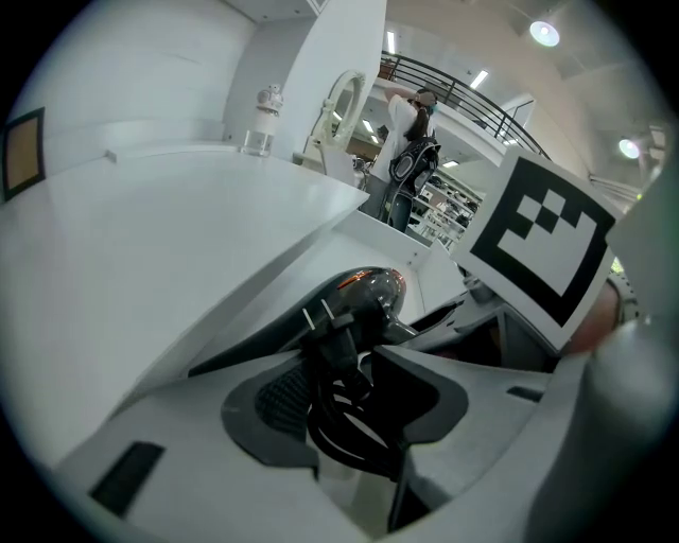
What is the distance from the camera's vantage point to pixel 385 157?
988 millimetres

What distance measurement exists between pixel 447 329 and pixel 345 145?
6.687ft

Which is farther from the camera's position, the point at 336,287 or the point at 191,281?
the point at 336,287

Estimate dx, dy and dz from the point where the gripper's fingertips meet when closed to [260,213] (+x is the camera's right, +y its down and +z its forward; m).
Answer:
(-0.069, -0.097, 0.001)

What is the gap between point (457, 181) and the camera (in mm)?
3009

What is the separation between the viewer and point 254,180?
0.173m

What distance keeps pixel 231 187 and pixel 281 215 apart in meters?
0.078

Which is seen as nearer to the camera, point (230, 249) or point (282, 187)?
point (230, 249)

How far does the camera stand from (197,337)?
0.041 metres

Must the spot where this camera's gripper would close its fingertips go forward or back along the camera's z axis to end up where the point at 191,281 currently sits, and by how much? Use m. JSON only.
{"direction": "back", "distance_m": 0.061}

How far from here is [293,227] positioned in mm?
112

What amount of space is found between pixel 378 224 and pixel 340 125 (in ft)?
4.877

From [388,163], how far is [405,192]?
0.241 m

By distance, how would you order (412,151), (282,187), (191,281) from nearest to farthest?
(191,281) → (282,187) → (412,151)

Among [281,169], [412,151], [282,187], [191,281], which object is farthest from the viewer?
[412,151]

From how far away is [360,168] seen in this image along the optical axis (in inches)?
44.07

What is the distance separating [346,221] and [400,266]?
0.662 ft

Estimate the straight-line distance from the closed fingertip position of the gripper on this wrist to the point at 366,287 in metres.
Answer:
0.050

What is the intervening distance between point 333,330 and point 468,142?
4377 mm

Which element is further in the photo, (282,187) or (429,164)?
(429,164)

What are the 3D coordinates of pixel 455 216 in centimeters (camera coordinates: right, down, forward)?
(264.1, -123.8, 313.1)

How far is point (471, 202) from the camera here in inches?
116.80

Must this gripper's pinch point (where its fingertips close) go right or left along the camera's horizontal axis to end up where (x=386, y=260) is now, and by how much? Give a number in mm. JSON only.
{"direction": "right", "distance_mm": 120}

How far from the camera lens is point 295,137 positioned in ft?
2.670

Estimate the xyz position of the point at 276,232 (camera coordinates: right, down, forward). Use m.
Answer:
(-0.042, -0.025, 0.099)

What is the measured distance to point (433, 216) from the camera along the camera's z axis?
3.328 metres

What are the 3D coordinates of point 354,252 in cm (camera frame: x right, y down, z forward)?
(3.5, -4.4, 40.0)
